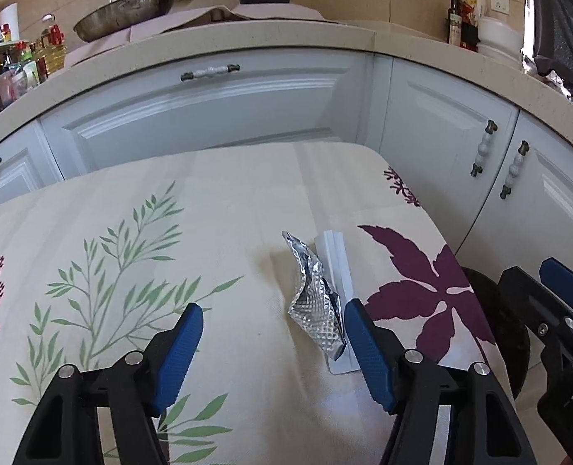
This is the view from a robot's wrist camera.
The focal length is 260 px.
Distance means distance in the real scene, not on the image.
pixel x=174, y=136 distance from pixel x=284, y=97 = 10.3 inches
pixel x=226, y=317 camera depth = 5.5 inches
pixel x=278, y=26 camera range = 15.3 inches
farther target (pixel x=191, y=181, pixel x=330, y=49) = pixel x=330, y=49
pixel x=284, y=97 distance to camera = 20.7 inches
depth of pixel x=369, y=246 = 7.1 inches
